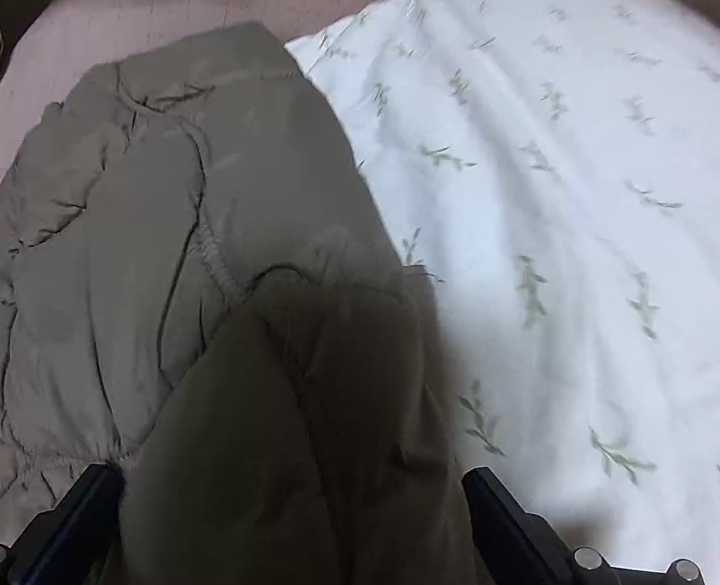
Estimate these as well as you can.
Query: So how far away from us is point [270, 11] in this picture?
Result: approximately 11.8 inches
Query: By how much does the camera's distance to point [509, 85] exceed its distance to point [608, 275]?
Result: approximately 2.3 inches
Query: Tell me the distance from the viewpoint to point [498, 188].
Result: approximately 6.6 inches
Query: How far is it from point [509, 85] over to point [573, 235]?
Result: approximately 3.9 inches
Query: is the camera less than 13 inches away from point [527, 39]
Result: yes
Query: I want to know how far point [413, 177] is from the camera.
Result: approximately 7.5 inches
